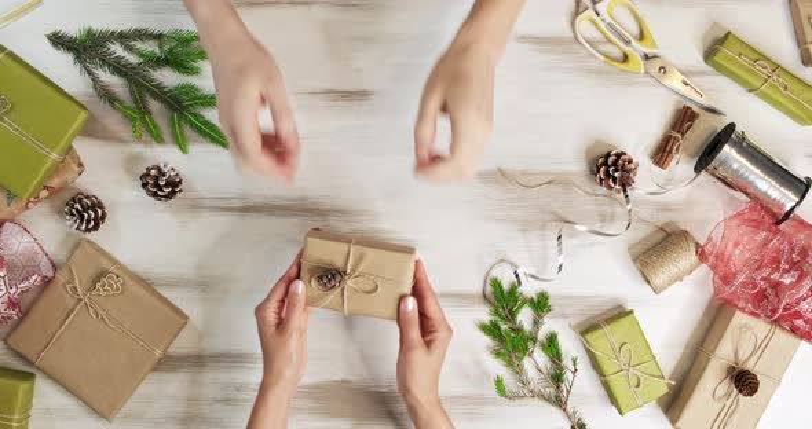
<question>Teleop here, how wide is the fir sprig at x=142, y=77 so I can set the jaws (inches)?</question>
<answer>Close to 4.4 in.</answer>
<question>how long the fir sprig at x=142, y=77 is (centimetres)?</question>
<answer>Maybe 23.0 cm.</answer>
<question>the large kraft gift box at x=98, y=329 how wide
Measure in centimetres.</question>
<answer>About 15.1 cm, judging by the image.</answer>
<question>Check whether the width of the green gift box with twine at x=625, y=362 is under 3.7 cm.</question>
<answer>No.</answer>
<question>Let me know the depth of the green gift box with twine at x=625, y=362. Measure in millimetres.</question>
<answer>That's 1187 mm.</answer>
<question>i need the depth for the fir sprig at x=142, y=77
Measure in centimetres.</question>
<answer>116.7 cm from the camera.</answer>
